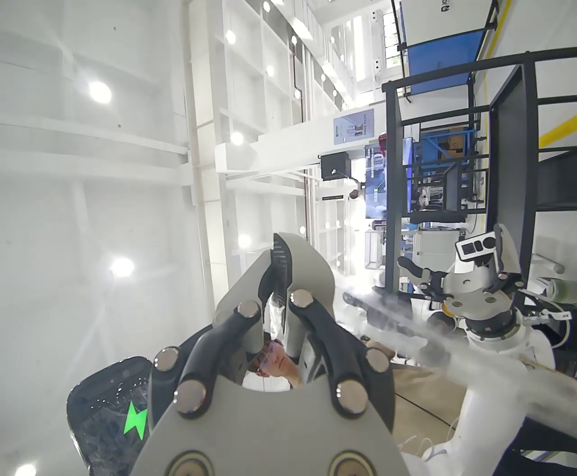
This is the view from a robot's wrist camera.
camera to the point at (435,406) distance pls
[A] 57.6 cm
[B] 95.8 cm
A

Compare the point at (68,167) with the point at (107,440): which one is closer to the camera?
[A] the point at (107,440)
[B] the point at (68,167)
A

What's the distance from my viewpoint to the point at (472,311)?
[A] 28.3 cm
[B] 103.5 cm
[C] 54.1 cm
A

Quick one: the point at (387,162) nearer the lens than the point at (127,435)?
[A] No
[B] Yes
A

